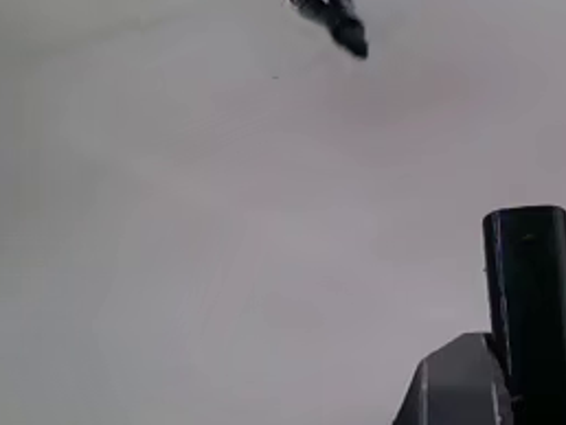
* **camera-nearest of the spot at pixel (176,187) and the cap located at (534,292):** the cap located at (534,292)
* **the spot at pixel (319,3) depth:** 18.4 cm
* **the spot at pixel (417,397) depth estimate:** 7.7 cm
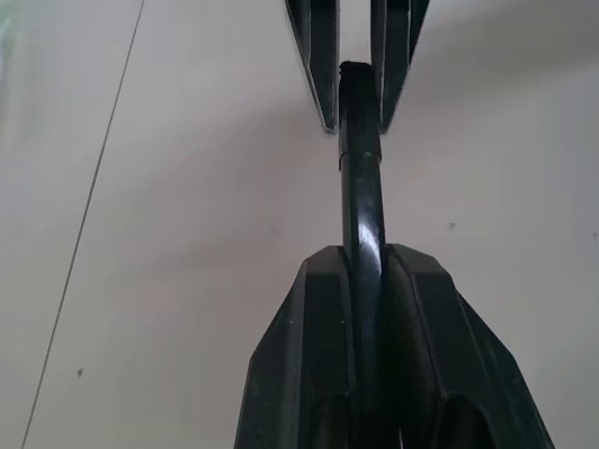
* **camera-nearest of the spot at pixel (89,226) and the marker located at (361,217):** the marker located at (361,217)
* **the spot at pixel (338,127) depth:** 11.2 cm
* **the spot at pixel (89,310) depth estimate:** 22.5 cm
